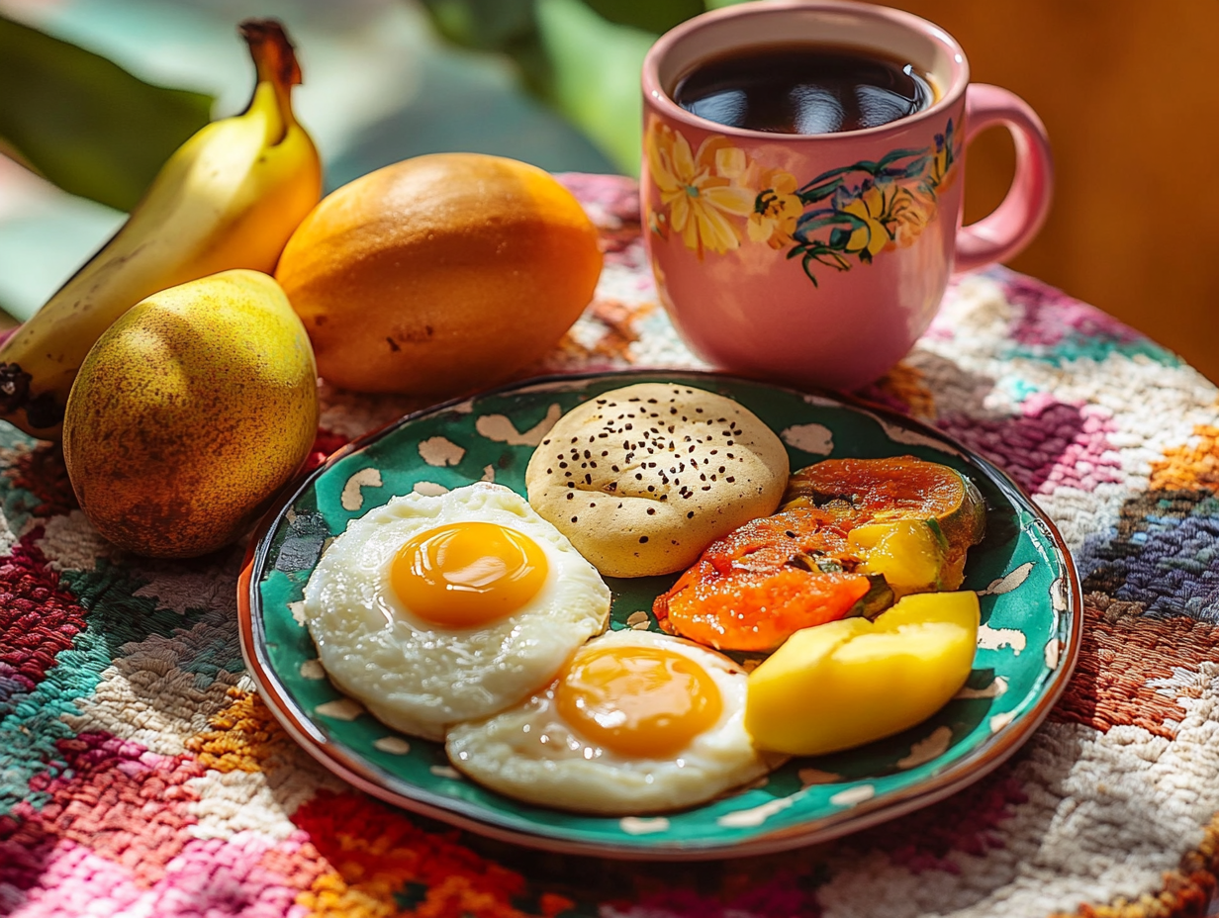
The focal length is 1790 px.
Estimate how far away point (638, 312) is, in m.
0.64
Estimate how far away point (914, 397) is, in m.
0.59
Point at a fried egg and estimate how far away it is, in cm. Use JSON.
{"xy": [619, 732], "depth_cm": 43.2}
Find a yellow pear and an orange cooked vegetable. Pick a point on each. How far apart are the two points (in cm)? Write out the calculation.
Yellow pear: pixel (190, 415), depth ≈ 49.2 cm
Orange cooked vegetable: pixel (765, 583), depth ≈ 46.7 cm
Offset across the image ≈ 16.2 cm
Depth offset = 49.2 - 46.7 = 2.5 cm
Distance = sqrt(offset across the image^2 + depth offset^2) = sqrt(16.2^2 + 2.5^2) = 16.4 cm
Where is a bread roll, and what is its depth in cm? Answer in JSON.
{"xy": [655, 476], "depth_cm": 50.5}
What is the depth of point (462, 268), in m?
0.56
